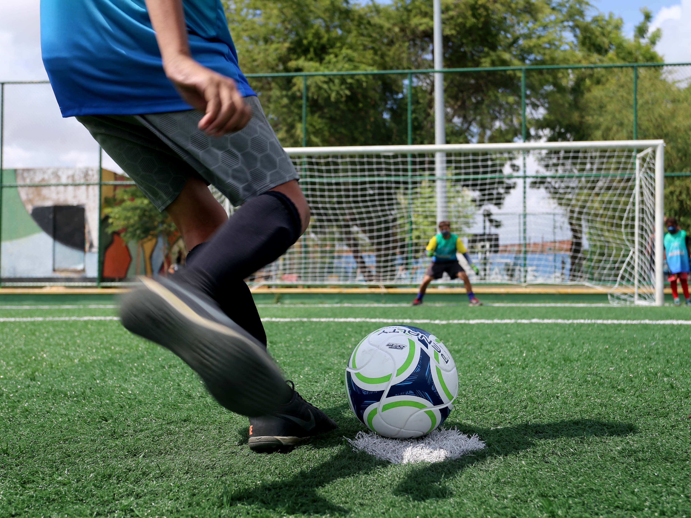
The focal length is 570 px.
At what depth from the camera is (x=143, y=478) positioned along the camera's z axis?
150cm

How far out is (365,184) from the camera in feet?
37.1

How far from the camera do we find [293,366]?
3098 mm

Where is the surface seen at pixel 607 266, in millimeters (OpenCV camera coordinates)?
(4609, 137, 9963)

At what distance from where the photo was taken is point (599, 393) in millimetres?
2295

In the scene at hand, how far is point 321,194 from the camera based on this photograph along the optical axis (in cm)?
1138

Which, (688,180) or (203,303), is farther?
(688,180)

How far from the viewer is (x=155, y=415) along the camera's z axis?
2.13m

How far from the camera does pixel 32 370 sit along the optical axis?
3.10 meters

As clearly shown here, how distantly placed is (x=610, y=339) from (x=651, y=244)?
6830 millimetres

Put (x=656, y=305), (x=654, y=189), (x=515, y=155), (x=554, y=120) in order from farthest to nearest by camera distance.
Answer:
(x=554, y=120) → (x=515, y=155) → (x=654, y=189) → (x=656, y=305)

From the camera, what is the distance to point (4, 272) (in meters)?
19.3

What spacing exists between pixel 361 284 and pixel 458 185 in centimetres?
291

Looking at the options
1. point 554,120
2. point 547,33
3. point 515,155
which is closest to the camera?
point 515,155

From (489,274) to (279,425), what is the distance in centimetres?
974

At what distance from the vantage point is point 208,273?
1.18m

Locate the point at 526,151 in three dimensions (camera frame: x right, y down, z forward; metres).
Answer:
(3.49, -2.07, 10.94)

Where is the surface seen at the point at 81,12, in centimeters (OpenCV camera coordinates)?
(-64, -60, 138)

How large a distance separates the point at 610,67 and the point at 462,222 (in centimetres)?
410

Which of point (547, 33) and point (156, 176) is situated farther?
point (547, 33)

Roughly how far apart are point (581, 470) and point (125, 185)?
13272 mm

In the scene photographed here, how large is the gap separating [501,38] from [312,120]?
7.54 meters

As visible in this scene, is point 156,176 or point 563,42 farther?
point 563,42
